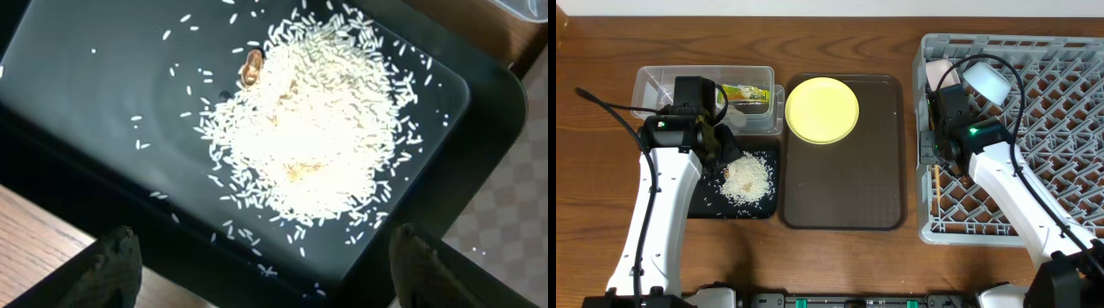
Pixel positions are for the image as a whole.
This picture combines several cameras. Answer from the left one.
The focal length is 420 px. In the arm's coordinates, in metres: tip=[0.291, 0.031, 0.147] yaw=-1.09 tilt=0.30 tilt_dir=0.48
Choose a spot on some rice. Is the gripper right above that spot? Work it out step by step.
Rice: pixel (312, 130)
Where the gripper would land: (259, 117)
Error right in the picture ~ 0.030 m
Error up in the picture ~ -0.007 m
Picture right, in the arm's axes = (cos(yaw), sin(yaw)) = (cos(-1.09), sin(-1.09)) = (0.462, -0.887)
Picture up, in the arm's axes = (-sin(yaw), cos(yaw)) = (0.887, 0.462)
Move = error right * picture right + error up * picture up = 0.030 * (0.462, -0.887) + (-0.007) * (0.887, 0.462) = (0.008, -0.030) m
New position = tip + move = (0.291, 0.031) + (0.008, -0.030) = (0.299, 0.001) m
Distance to move = sqrt(0.008**2 + (-0.030)**2) = 0.031 m
Lined up (within 0.02 m)? 0.031 >= 0.02, so no
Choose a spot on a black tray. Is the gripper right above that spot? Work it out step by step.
Black tray: pixel (39, 20)
Where the gripper would land: (259, 117)
Error right in the picture ~ -0.128 m
Error up in the picture ~ 0.055 m
Picture right, in the arm's axes = (cos(yaw), sin(yaw)) = (cos(-1.09), sin(-1.09)) = (0.462, -0.887)
Picture up, in the arm's axes = (-sin(yaw), cos(yaw)) = (0.887, 0.462)
Move = error right * picture right + error up * picture up = -0.128 * (0.462, -0.887) + 0.055 * (0.887, 0.462) = (-0.010, 0.139) m
New position = tip + move = (0.291, 0.031) + (-0.010, 0.139) = (0.281, 0.170) m
Distance to move = sqrt((-0.010)**2 + 0.139**2) = 0.139 m
Lined up (within 0.02 m)? 0.139 >= 0.02, so no
